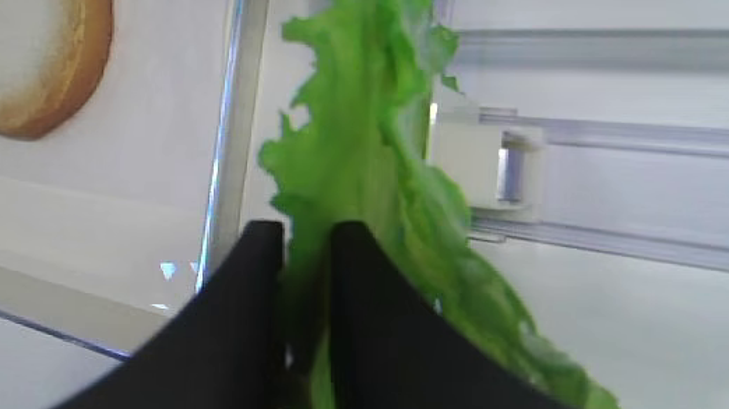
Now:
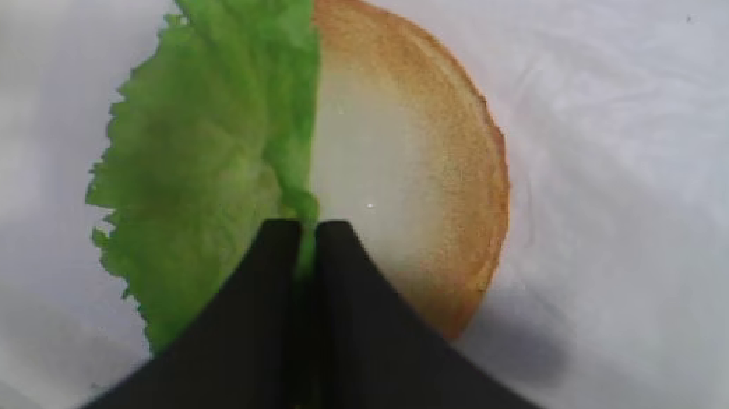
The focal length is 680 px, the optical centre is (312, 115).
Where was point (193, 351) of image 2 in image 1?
on the gripper
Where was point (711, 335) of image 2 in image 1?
[215, 19]
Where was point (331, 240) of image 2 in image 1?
on the gripper
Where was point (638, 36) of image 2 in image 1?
out of view
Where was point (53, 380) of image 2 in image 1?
out of view
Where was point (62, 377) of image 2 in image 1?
out of view
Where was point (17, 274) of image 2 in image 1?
out of view
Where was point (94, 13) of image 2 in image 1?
out of view
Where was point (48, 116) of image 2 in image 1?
out of view
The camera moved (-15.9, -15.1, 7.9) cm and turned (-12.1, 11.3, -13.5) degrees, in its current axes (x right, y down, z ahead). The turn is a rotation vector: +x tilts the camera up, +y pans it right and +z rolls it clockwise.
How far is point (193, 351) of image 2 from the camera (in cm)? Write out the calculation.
Same point in image 1: it moves with the camera, so can't triangulate
Estimated depth ≈ 7.6 cm
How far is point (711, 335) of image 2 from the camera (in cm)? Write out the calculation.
Same point in image 1: (215, 19)
Lens distortion: small
Corrected for the turn = (215, 19) rotated by (12.1, -11.3, 13.5) degrees = (109, -182)
Shift in x = 109 − 711 = -602 px
Pixels from centre = 109 − 312 = -203 px
Depth = (focal length × move right − pixels from centre × move ahead) ÷ shift = (680 × (-15.9) − (-203) × 7.9) ÷ (-602) = (-10812 − (-1603.7)) ÷ (-602) = -9208.3 ÷ (-602) = 15.3 cm
